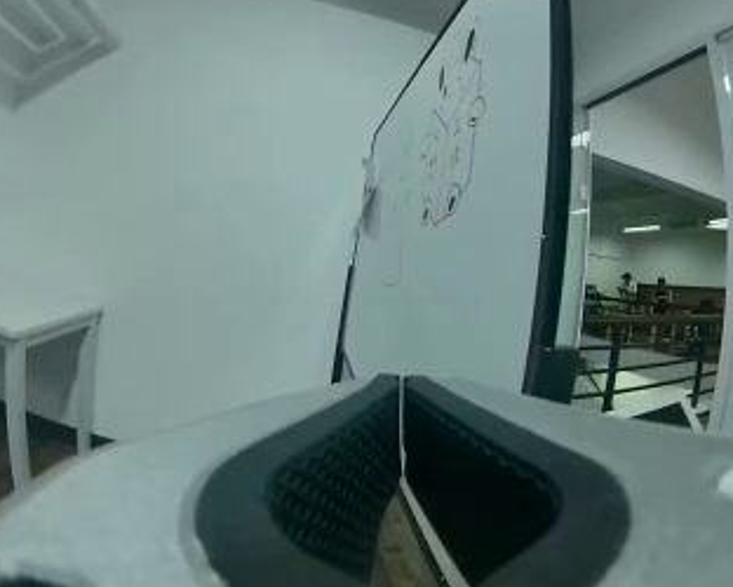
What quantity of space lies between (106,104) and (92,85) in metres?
0.148

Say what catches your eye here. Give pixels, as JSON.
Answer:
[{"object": "board", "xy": [473, 174]}]

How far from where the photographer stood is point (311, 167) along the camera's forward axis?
1.570 metres

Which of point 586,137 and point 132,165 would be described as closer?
point 132,165

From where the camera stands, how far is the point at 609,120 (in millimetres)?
1677

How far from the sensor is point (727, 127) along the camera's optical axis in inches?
36.68

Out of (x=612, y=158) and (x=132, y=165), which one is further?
(x=612, y=158)

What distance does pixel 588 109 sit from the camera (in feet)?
5.819

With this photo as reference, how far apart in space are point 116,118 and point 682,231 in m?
2.836

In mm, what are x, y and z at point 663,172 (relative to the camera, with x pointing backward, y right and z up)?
(-1385, 1526, 547)

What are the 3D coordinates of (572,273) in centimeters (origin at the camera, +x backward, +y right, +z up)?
(-182.6, 115.5, 7.3)

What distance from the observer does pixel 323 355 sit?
1685 mm

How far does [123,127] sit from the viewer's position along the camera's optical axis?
4.601 feet

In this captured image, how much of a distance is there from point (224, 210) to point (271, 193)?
8.89 inches

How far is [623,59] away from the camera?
1434 millimetres

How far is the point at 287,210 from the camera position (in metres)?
1.576

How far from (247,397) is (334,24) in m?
1.913
